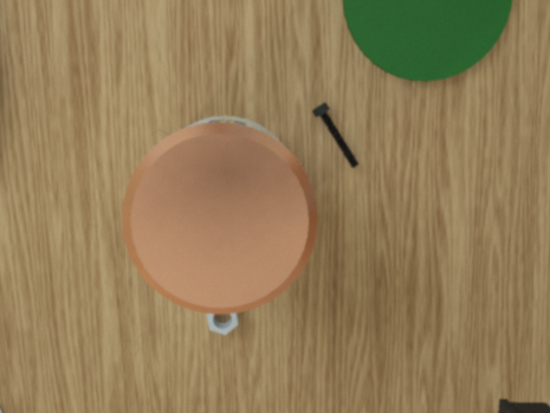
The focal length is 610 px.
**Question:** From where this photo was taken, how far away is the coaster seen at (426, 30)? Use a full sentence.
**Answer:** From where the picture was taken, the coaster seen at (426, 30) is about 32.1 cm away.

**Question:** Straight-line distance, pixel (83, 360) to the bolt seen at (335, 133)? Use a full sentence.
**Answer:** As the crow flies, pixel (83, 360) to the bolt seen at (335, 133) is 19.2 cm.

**Question:** How far are the nut seen at (222, 327) and pixel (323, 44) from each other? Use a full sentence.
**Answer:** A string stretched from the nut seen at (222, 327) to pixel (323, 44) would measure 16.5 cm.

**Question:** Is it more than 20 cm from the camera to the nut seen at (222, 327)?
**Answer:** yes

**Question:** How far away from the viewer does pixel (299, 176) sit? Tell me briefly.
**Answer:** The distance between the lens and pixel (299, 176) is 22.5 cm.

**Question:** What's the depth of the bolt seen at (335, 133) in this frame? Use a full sentence.
**Answer:** The photo places the bolt seen at (335, 133) at a depth of 32.6 cm.

**Question:** Quick one: depth of pixel (368, 407)? Tell me briefly.
**Answer:** The scene depth at pixel (368, 407) is 36.1 cm.

**Question:** Okay, the can seen at (220, 217) versus pixel (411, 4): which one's closer to the camera? Use a full sentence.
**Answer:** Measured from the camera, the closer of the can seen at (220, 217) and pixel (411, 4) is the can seen at (220, 217).

